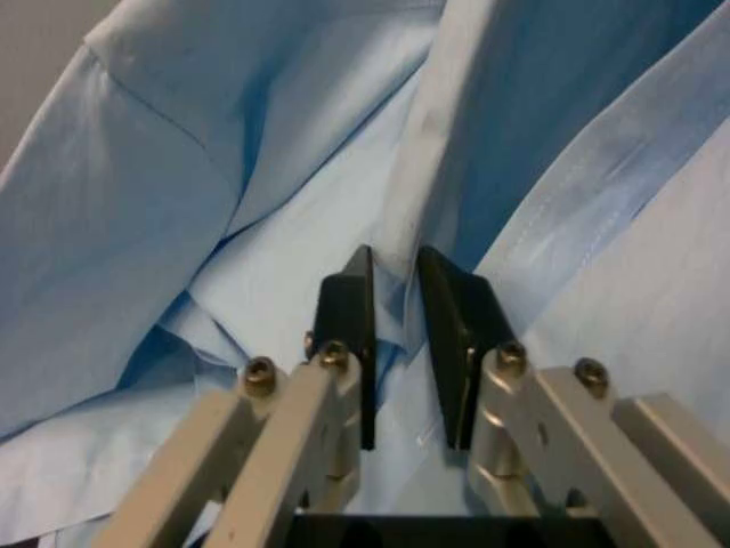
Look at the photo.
<question>Please compare point <472, 345> and the shirt @ <228, 171> and say which is nearer to the camera.
Options: point <472, 345> | the shirt @ <228, 171></question>
<answer>point <472, 345></answer>
<question>What's the 3D distance the shirt @ <228, 171> to point <465, 315>?
Options: 21 centimeters | 14 centimeters | 46 centimeters | 31 centimeters</question>
<answer>14 centimeters</answer>
<question>How far is point <440, 96> from me, looking through this camera?
Options: 23 centimeters | 8 centimeters | 14 centimeters | 5 centimeters</question>
<answer>14 centimeters</answer>
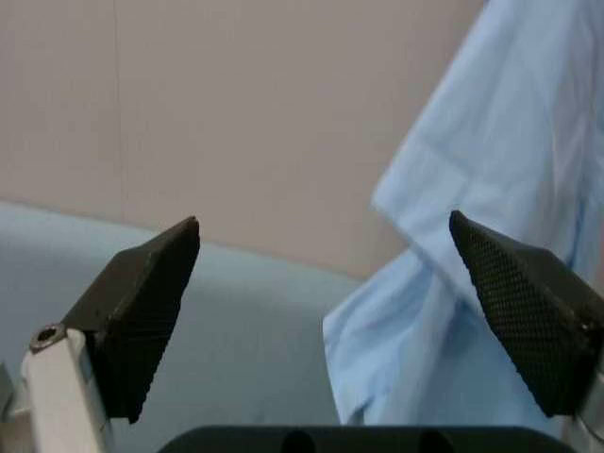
<question>What's the 3D distance point <255, 118> to point <186, 193>?
Options: 34 centimeters | 22 centimeters</question>
<answer>22 centimeters</answer>
<question>How far is point <294, 103> from me, looking through this camera?
Options: 41 centimeters | 66 centimeters</question>
<answer>66 centimeters</answer>
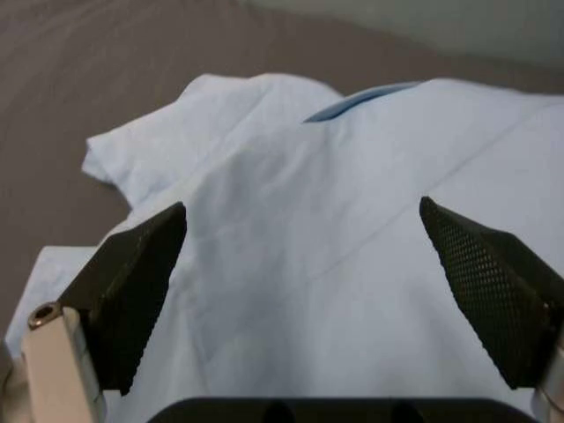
<question>What's the 3D distance the shirt @ <335, 264> to point <397, 48>?
Options: 31 centimeters | 62 centimeters</question>
<answer>31 centimeters</answer>
<question>How far is the shirt @ <335, 264> from me, looking through this camera?
Options: 22 centimeters | 13 centimeters</question>
<answer>22 centimeters</answer>
